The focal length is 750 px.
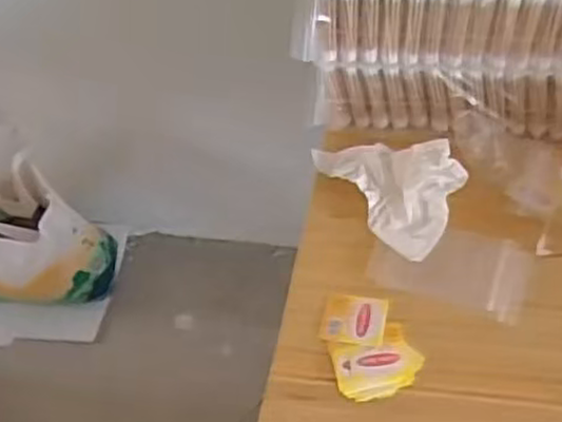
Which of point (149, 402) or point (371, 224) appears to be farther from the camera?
point (149, 402)

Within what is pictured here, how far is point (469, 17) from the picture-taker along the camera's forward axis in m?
0.585

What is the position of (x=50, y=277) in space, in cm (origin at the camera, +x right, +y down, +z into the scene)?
(-38.3, 11.1, 125.7)

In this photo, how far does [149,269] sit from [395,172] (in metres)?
0.903

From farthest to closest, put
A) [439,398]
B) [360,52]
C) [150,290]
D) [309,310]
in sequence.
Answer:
[150,290] > [360,52] > [309,310] > [439,398]

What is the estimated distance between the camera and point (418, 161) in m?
0.613

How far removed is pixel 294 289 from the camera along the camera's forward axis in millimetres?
590

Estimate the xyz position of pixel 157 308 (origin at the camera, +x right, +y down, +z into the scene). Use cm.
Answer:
(-22.4, 17.7, 137.5)

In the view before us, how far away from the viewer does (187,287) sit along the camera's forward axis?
1372 mm

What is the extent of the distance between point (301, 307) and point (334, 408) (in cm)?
8.8

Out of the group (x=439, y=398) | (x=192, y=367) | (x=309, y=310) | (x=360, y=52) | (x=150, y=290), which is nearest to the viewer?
(x=439, y=398)

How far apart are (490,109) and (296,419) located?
33.3cm

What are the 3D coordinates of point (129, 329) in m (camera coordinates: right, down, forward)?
(-0.276, 0.216, 1.376)

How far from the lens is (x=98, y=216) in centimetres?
147.1

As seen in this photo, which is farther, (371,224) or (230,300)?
(230,300)

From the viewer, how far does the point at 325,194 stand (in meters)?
0.637

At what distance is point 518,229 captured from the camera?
1.962ft

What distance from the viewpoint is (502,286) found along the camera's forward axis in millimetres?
568

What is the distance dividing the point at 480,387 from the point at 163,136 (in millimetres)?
1020

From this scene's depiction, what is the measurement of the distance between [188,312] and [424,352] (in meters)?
0.839

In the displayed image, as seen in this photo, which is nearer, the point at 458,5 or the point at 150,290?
the point at 458,5

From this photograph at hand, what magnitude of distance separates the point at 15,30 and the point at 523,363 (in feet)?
8.343

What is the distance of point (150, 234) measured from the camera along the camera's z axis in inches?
58.75
